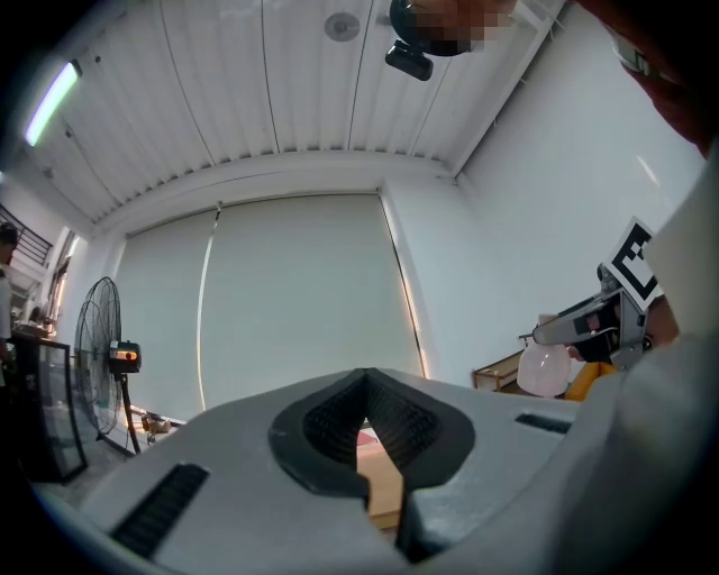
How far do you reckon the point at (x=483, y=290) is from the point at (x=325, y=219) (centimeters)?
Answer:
Estimated: 159.9 cm.
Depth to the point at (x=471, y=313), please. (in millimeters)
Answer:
About 1219 mm from the camera.
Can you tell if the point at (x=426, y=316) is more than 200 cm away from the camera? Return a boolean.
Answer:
false
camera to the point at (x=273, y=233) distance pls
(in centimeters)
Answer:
About 140.4 cm from the camera.
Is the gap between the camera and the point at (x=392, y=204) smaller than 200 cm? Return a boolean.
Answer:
true
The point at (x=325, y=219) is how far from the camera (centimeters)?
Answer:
I'd say 153.5 cm.
